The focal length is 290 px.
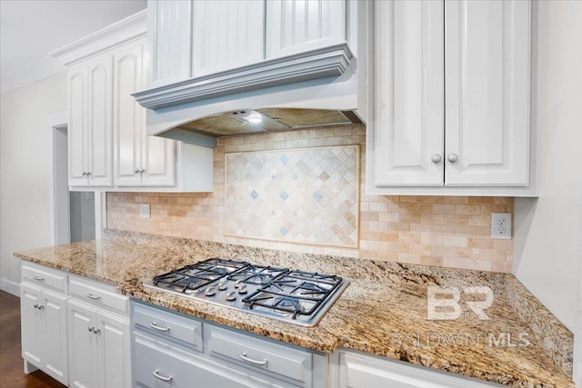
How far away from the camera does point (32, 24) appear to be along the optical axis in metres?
2.49

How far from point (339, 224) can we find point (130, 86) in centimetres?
172

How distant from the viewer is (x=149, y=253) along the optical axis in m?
2.19

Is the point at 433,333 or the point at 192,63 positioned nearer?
the point at 433,333

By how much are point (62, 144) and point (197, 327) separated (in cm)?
317

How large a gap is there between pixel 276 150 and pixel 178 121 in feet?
1.95

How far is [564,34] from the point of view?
2.86 ft

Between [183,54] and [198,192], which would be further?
[198,192]

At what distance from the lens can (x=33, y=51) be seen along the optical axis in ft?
9.90

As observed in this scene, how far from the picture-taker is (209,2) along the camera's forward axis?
4.93 feet

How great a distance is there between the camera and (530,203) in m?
1.13

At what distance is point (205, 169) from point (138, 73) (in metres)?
0.80

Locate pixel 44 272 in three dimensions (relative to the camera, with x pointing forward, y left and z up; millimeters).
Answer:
(2002, 1679, -532)

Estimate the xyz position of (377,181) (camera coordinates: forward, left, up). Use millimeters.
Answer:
(1269, -374, 55)

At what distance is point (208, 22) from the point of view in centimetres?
150

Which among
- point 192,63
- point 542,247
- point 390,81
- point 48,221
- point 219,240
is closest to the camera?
point 542,247

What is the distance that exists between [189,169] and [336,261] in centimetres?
108

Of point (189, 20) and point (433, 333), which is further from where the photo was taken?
point (189, 20)

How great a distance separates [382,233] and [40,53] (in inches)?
151

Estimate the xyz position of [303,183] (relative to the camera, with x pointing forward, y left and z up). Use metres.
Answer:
(1.76, -0.07, 0.07)

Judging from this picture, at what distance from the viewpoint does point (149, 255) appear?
2.10m

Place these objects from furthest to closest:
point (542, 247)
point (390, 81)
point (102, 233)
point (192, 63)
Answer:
point (102, 233), point (192, 63), point (390, 81), point (542, 247)

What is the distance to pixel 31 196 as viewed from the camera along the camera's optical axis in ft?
11.6
